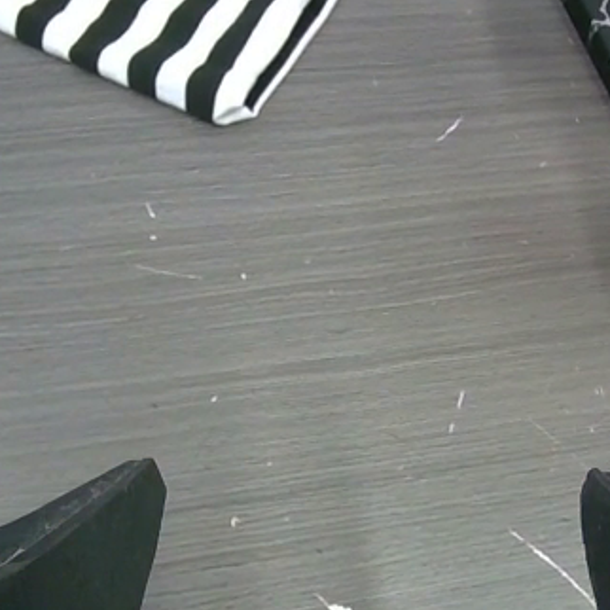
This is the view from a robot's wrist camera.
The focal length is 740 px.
**Straight-line distance, gripper fingertips to the striped cloth seen at (194,23)? I need it in millimetres. Roughly is fine. Answer in JSON.**
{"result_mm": 404}

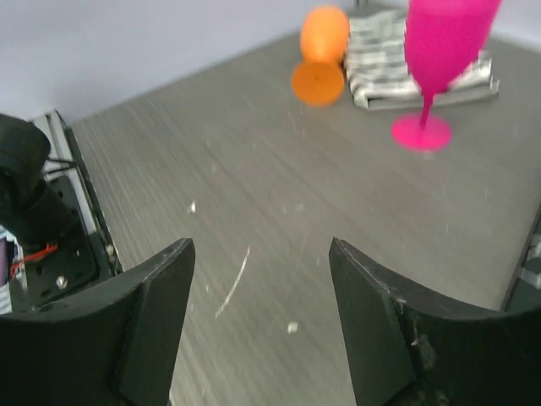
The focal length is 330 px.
**Straight-line distance, gripper fingertips to the pink goblet seen at (448,31)? I need it in millimetres. Roughly is fine. Answer in JSON.**
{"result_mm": 294}

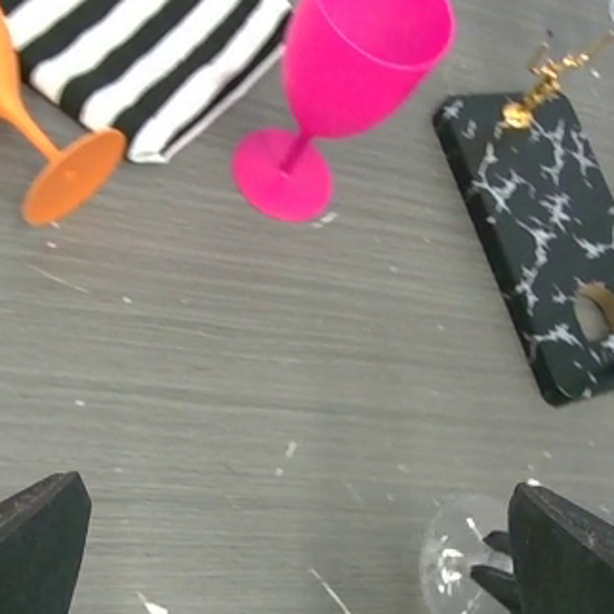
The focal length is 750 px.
**Straight-line distance, gripper fingertips to the pink goblet seen at (372,27)? I need it in millimetres. Roughly is fine. Answer in JSON.**
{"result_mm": 371}

